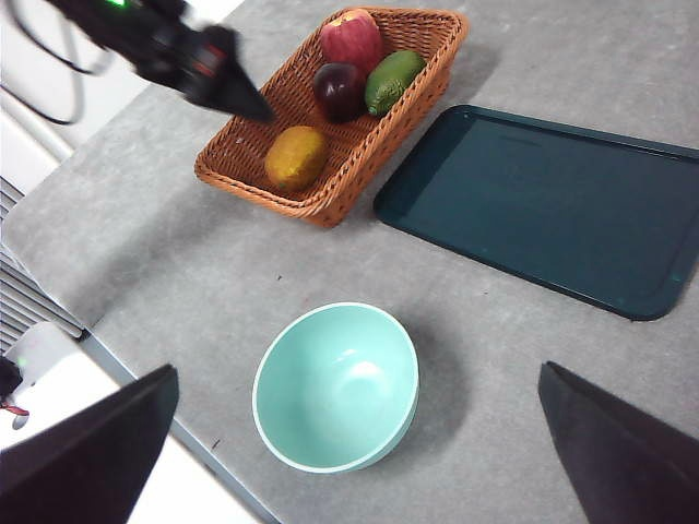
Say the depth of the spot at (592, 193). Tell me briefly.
About 41.2 cm.
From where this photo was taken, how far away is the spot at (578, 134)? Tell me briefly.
The camera is 44.9 cm from the spot at (578, 134).
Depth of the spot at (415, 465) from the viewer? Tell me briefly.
It's roughly 34.2 cm from the lens.
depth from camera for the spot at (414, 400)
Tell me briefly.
Close to 31.3 cm.
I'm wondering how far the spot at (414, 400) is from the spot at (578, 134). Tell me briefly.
My estimate is 29.4 cm.
